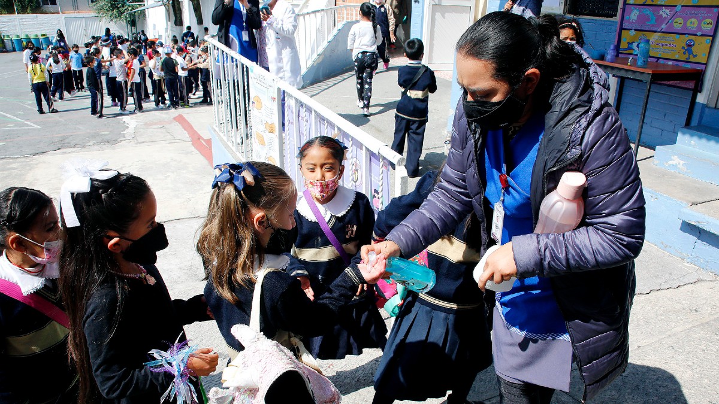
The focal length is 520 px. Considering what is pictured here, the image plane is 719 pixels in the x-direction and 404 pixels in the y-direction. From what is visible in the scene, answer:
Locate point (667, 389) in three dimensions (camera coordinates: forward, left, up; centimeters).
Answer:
(290, -173, -106)

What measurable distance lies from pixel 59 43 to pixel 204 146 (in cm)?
2102

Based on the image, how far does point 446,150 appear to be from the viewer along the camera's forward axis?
6793 mm

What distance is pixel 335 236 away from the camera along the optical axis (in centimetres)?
274

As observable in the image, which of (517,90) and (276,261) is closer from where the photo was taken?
(517,90)

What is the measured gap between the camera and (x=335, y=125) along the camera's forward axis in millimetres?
3520

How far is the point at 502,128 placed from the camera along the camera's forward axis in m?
1.84

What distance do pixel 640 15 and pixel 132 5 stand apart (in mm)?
40475

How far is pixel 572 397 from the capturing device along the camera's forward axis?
2926 mm

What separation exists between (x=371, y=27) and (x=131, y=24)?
36927 mm

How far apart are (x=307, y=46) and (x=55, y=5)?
4532cm

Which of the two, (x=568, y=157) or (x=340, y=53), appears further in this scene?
(x=340, y=53)

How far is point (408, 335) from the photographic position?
2.45 meters

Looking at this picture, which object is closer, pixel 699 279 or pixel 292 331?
pixel 292 331

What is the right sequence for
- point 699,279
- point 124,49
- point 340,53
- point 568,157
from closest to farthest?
1. point 568,157
2. point 699,279
3. point 340,53
4. point 124,49

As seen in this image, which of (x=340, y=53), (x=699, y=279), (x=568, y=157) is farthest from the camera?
(x=340, y=53)

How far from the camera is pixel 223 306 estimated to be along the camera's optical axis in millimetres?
2053

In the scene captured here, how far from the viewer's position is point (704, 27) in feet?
17.6

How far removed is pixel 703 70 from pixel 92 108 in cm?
1352

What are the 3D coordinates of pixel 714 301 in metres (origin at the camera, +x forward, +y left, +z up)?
(3.72, -2.55, -0.72)

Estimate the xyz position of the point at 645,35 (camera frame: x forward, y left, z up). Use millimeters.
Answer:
(6031, -3338, 1943)

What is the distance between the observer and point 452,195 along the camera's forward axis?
7.16 feet

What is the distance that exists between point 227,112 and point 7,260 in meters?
4.94
